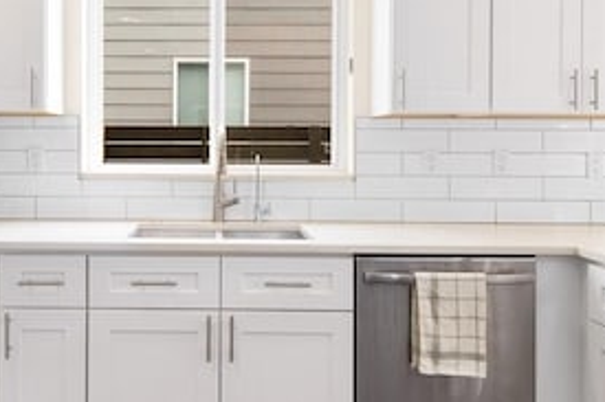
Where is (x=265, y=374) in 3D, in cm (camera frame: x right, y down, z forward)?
(-14, 58, 255)

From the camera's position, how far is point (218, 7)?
10.5ft

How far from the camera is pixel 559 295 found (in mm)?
2677

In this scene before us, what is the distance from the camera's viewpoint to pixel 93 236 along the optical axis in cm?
258

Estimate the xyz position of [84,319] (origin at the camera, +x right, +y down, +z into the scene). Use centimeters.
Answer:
(-74, 40, 246)

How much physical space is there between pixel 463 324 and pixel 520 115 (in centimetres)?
88

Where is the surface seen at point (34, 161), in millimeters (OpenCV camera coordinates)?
(-1141, -166, 3013)

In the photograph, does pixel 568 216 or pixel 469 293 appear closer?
pixel 469 293

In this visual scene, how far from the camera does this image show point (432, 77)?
9.28 ft

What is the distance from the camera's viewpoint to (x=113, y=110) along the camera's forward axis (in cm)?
320

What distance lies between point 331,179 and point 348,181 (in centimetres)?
7

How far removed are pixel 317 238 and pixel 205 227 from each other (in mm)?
557

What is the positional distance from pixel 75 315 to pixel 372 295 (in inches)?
39.5

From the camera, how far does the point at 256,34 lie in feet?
10.6

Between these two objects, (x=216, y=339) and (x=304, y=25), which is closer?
(x=216, y=339)

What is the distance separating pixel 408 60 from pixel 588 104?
685mm

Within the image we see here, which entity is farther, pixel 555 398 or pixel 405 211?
pixel 405 211

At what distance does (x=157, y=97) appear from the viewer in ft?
10.5

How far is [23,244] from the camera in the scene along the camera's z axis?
239cm

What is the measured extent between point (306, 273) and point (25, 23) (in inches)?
55.1

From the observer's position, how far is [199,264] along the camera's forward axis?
8.20ft
